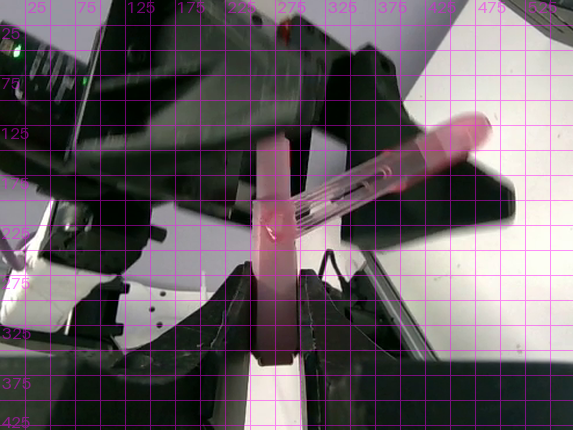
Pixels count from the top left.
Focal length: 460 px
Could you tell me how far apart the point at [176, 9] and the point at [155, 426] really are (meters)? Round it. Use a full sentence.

distance from the point at [176, 9] to the point at [155, 426] is roughly 0.14 m

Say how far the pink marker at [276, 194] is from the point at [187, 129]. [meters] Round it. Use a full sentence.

Taking depth into account, the pink marker at [276, 194] and the point at [187, 129] are 0.03 m apart.

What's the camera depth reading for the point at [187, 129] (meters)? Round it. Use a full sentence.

The image puts the point at [187, 129] at a depth of 0.11 m.

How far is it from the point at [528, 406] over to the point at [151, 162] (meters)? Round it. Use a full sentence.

From the point at [528, 406] to the point at [151, 162] it is 0.11 m.

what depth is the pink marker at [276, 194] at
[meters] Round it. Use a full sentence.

The range from the camera to the pink marker at [276, 194] is 0.13 m.

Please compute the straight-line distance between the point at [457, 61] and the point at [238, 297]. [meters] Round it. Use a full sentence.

The Euclidean distance from the point at [457, 61] to the point at [238, 297] measures 0.61 m.

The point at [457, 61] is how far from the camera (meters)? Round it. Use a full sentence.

The estimated depth of the point at [457, 61] from the camera is 0.62 m.

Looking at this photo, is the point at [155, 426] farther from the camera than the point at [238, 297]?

No

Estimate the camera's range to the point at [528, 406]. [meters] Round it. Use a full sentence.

The point at [528, 406] sits 0.03 m from the camera.

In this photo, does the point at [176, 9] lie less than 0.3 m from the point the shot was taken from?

Yes

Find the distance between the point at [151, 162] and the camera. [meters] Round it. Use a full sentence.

From the lens, the point at [151, 162] is about 0.12 m away.

